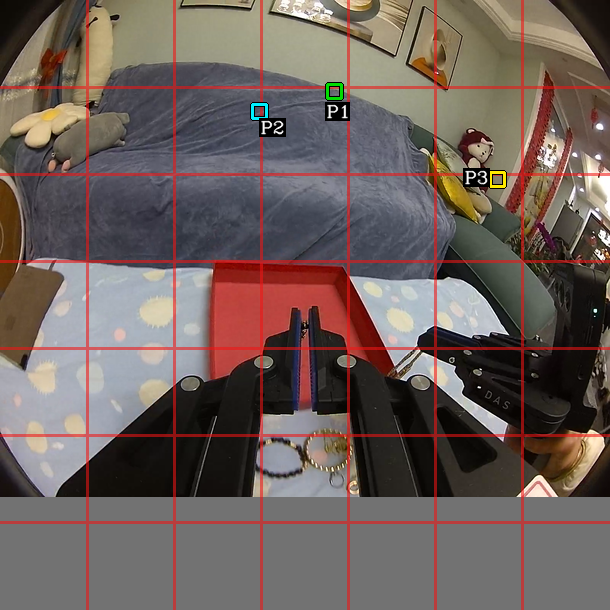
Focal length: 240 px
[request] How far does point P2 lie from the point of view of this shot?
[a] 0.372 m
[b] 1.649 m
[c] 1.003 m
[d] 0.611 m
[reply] [c]
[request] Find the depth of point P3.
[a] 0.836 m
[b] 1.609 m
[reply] [b]
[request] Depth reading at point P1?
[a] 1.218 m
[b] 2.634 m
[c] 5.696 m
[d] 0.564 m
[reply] [a]
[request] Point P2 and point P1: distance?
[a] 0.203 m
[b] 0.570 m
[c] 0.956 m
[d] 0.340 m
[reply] [b]
